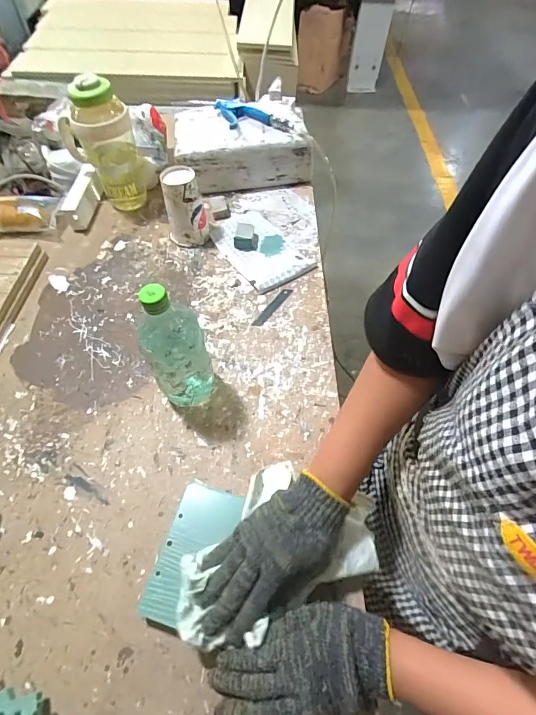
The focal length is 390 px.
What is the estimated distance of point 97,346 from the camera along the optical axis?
655 millimetres

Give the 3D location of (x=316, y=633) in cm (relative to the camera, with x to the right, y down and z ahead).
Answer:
(4.7, 26.7, 37.3)

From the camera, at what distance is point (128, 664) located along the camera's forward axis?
1.353 ft

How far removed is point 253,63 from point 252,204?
1.248 m

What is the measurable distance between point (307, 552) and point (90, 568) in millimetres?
270

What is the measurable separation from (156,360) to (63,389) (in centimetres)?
23.4

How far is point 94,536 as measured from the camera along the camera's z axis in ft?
1.592

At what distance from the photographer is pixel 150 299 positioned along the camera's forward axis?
430 mm

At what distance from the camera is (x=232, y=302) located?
0.697m

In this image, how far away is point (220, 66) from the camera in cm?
162.1

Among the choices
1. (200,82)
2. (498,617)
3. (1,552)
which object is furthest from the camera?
(200,82)

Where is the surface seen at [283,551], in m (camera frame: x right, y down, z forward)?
(0.016, 0.196, 0.390)

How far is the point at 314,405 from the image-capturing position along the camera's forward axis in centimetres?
56.8

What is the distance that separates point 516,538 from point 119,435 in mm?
494

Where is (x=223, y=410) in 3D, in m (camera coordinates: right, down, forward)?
(-0.066, 0.079, 0.571)

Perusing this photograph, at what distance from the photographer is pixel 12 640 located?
42.9cm

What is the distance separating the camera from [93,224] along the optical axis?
0.855 meters

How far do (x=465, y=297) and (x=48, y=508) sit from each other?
1.783 ft

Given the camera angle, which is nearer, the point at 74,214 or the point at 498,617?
the point at 498,617

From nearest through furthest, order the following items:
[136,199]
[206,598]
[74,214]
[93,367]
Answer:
[206,598] → [93,367] → [74,214] → [136,199]

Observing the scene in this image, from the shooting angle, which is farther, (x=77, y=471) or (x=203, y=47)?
(x=203, y=47)

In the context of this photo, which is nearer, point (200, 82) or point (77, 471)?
point (77, 471)

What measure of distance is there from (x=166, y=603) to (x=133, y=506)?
0.423 ft
